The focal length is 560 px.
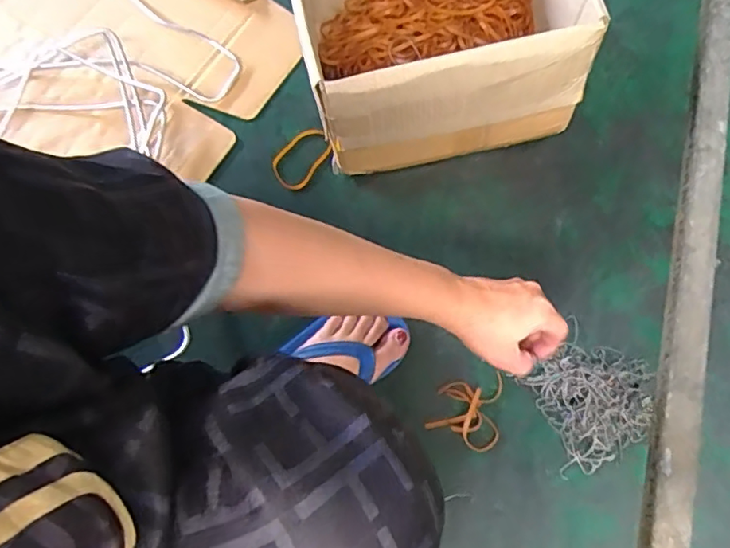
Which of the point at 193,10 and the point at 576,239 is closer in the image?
the point at 576,239

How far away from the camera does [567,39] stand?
0.557 m

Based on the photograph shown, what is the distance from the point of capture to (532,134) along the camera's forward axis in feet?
2.357

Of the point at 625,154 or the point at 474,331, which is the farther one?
the point at 625,154

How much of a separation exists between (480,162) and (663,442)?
0.409 m

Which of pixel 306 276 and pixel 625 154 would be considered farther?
pixel 625 154

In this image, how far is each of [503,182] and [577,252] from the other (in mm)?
130

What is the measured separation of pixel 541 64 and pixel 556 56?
0.016 metres

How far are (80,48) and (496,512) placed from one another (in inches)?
32.47

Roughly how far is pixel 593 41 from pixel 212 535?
57.1 cm

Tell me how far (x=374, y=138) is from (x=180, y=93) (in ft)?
1.053

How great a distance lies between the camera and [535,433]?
62.8cm

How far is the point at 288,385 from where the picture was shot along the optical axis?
0.286 meters

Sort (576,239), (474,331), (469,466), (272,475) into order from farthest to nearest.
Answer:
(576,239) > (469,466) > (474,331) > (272,475)

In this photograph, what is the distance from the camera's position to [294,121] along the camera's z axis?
77.0cm

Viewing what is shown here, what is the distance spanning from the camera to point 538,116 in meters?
0.671

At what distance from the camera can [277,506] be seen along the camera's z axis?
237 millimetres

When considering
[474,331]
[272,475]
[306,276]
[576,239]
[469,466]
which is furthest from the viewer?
[576,239]

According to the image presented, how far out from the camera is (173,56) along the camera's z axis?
0.826 m

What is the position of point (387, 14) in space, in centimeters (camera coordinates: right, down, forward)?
(2.9, -33.4, 70.8)

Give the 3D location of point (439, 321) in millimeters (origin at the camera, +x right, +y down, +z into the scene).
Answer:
(61, 38, 456)

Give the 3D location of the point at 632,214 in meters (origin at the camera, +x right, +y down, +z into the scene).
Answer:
(0.343, -0.076, 0.698)

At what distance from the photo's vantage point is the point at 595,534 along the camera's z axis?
58.5 cm
